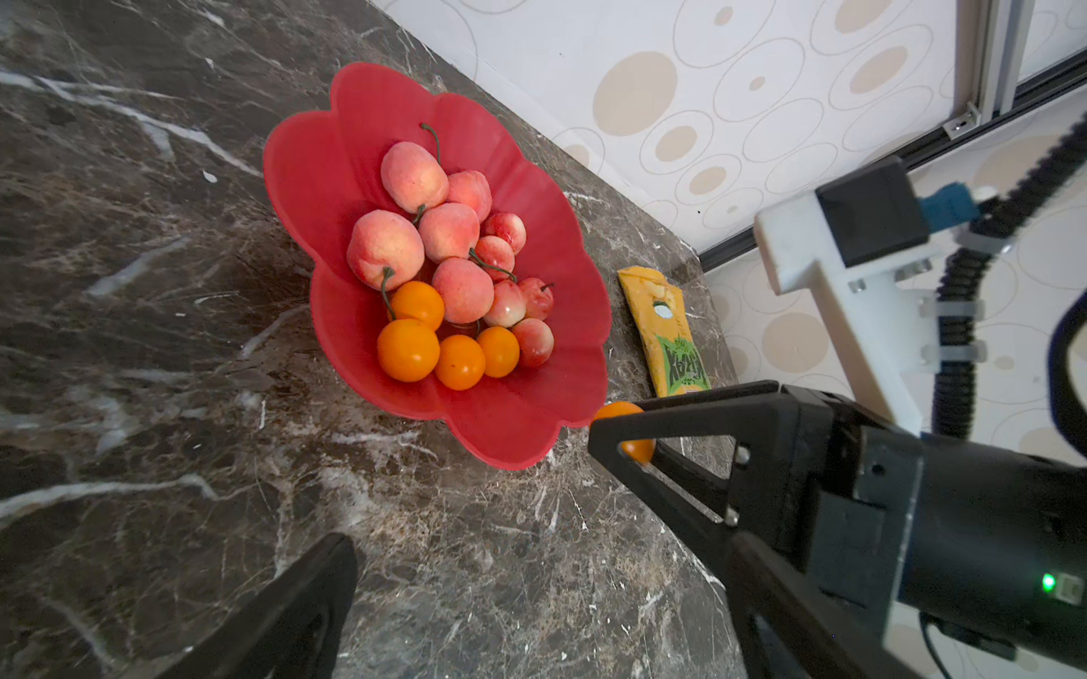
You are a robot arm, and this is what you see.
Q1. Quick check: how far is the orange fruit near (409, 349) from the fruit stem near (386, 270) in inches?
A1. Approx. 1.8 inches.

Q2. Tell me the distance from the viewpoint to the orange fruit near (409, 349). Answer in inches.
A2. Approx. 7.9 inches.

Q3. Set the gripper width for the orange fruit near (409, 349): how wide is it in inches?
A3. Approx. 1.3 inches.

